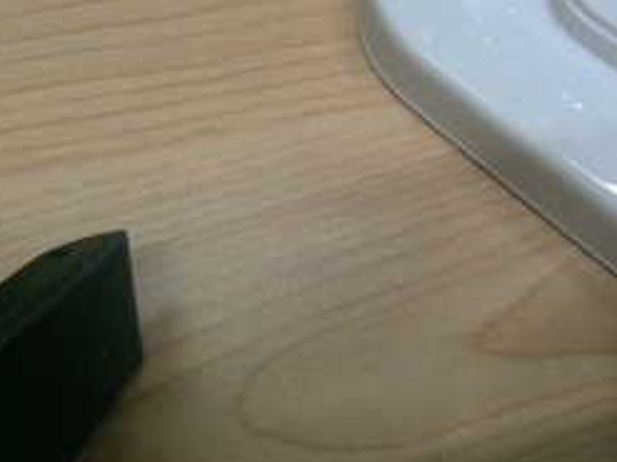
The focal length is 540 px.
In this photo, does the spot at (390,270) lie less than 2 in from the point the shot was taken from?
No
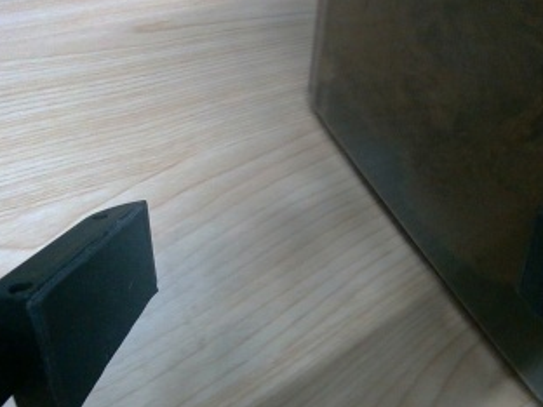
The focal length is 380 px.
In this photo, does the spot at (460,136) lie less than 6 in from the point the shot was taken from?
Yes
